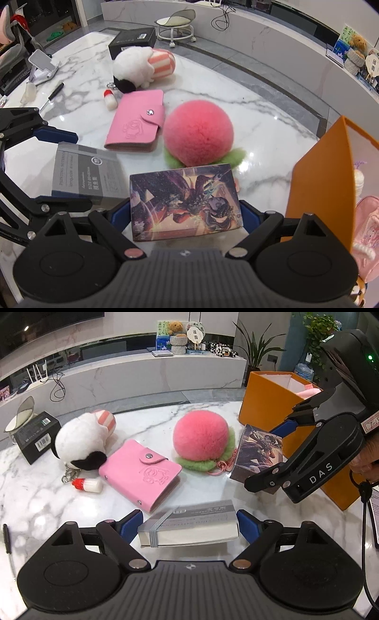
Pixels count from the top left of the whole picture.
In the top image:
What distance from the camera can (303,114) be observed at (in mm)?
858

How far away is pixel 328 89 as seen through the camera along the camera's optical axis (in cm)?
85.9

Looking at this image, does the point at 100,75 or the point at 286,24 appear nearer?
the point at 100,75

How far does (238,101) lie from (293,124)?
109 millimetres

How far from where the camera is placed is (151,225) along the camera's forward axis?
0.364 feet

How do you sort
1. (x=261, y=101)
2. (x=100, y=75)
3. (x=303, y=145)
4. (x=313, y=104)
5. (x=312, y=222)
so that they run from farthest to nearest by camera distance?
(x=313, y=104) > (x=100, y=75) > (x=261, y=101) > (x=303, y=145) > (x=312, y=222)

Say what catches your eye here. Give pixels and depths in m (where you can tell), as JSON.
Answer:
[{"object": "notebook", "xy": [87, 175], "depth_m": 0.161}, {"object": "phone stand", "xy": [43, 66]}, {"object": "orange container", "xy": [324, 171], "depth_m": 0.142}, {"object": "illustrated card box", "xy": [187, 204], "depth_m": 0.117}, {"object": "stool", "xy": [175, 24], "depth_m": 1.026}]

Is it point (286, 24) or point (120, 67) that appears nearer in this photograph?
point (120, 67)

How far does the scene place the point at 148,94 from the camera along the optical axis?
26.1cm

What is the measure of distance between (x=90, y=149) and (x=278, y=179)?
0.250 metres

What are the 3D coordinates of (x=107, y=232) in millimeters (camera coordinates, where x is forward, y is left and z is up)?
(71, 36, -33)

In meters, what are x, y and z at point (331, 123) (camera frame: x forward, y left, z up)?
(0.842, -0.928, 0.231)

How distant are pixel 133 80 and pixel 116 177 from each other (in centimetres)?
17.0

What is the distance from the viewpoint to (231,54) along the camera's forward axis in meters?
1.132

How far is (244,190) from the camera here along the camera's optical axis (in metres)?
0.217

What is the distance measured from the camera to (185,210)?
0.379ft

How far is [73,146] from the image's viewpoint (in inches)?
7.03

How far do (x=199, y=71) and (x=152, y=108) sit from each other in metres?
0.163
